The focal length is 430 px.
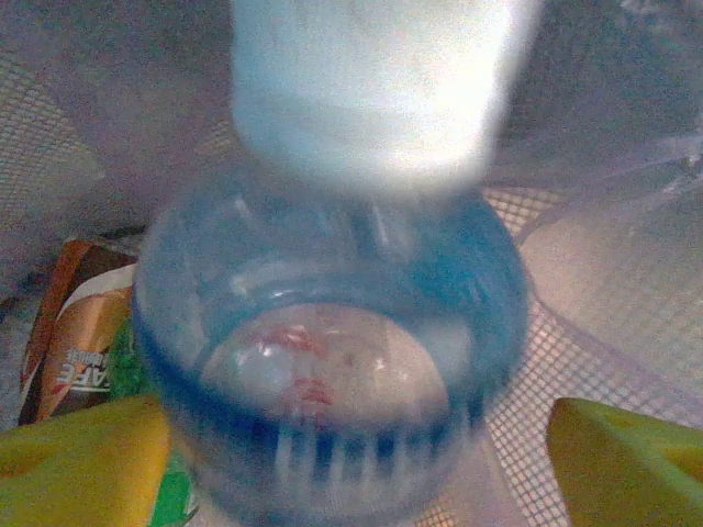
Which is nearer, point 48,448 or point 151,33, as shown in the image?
point 48,448

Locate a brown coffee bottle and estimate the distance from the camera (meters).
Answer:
(77, 340), 0.216 meters

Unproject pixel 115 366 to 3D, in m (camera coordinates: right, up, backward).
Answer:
(-0.122, -0.054, -0.220)

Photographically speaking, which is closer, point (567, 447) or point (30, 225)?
point (567, 447)

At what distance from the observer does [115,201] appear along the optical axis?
208mm

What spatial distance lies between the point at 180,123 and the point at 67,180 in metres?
0.062

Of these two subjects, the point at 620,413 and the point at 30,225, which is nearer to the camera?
the point at 620,413

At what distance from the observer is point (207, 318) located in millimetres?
104

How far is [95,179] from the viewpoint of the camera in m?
0.185

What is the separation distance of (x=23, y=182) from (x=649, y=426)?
21.2cm

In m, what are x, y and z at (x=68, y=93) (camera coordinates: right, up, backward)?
(-0.089, 0.053, -0.133)

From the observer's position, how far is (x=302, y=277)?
114 mm

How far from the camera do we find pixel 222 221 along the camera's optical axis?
0.114m

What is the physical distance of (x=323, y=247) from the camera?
0.375 feet

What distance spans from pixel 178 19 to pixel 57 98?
0.179ft

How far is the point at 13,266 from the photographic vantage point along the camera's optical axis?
0.219m

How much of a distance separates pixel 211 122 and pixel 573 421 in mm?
148

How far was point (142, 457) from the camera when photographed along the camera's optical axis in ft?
0.275

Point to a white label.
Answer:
(331, 318)
